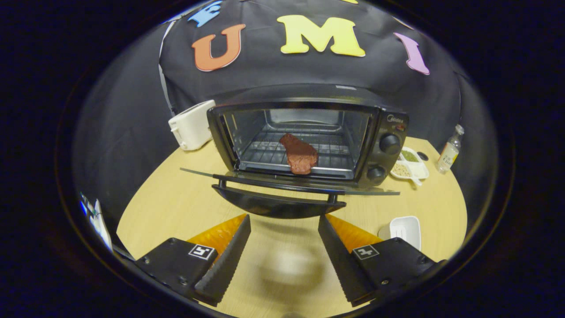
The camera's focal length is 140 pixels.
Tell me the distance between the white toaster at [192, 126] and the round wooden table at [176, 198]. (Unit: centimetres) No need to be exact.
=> The 3D distance between the white toaster at [192, 126] and the round wooden table at [176, 198] comes to 29 cm.
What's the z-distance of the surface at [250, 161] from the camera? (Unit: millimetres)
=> In camera coordinates, the surface at [250, 161] has a depth of 312 mm.
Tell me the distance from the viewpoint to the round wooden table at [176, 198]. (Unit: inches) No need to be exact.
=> Measured from the camera, the round wooden table at [176, 198] is 11 in away.
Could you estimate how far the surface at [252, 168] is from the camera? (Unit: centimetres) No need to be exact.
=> Looking through the camera, the surface at [252, 168] is about 31 cm away.
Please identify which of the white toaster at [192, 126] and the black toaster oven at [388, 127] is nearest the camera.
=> Between the white toaster at [192, 126] and the black toaster oven at [388, 127], the one that comes first in depth is the black toaster oven.
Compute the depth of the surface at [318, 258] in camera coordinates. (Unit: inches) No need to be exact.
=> Relative to the camera, the surface at [318, 258] sits at a depth of 7 in.
